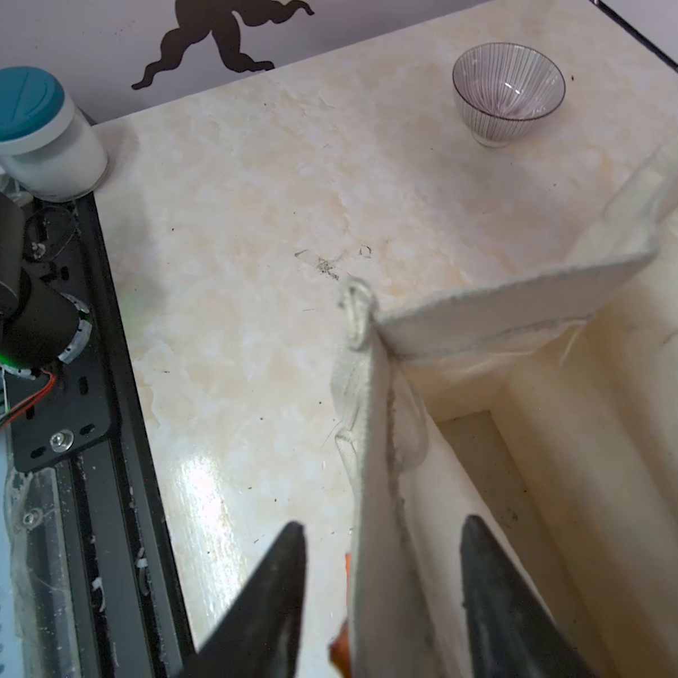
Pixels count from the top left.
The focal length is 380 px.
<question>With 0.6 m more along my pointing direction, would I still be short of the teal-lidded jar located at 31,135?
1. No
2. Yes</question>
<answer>1</answer>
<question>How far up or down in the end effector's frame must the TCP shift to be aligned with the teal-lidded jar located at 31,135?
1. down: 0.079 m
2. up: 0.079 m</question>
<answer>2</answer>
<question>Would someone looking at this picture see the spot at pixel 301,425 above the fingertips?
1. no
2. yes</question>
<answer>2</answer>
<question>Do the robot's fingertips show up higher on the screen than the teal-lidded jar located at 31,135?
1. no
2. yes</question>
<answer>1</answer>
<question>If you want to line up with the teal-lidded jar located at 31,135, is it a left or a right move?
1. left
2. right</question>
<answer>1</answer>
